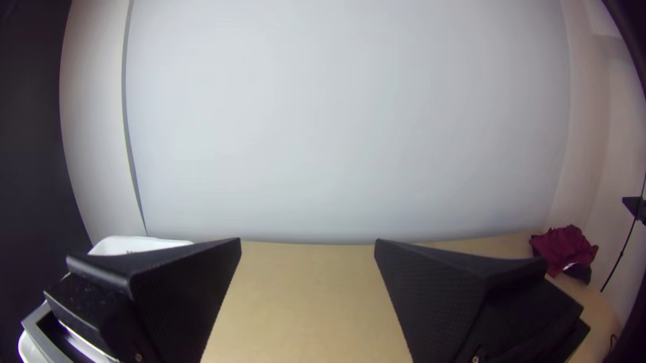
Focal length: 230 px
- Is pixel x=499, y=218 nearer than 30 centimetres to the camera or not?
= No.
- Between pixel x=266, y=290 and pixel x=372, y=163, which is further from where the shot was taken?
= pixel x=372, y=163
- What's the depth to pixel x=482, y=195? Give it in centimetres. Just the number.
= 63.2
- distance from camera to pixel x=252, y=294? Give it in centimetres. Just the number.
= 42.5
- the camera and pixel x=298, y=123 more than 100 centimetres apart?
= No.
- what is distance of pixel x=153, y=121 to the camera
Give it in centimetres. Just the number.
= 59.6
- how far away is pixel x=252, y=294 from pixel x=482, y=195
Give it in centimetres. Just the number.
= 76.8
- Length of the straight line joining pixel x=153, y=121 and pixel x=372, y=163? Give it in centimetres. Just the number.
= 67.5
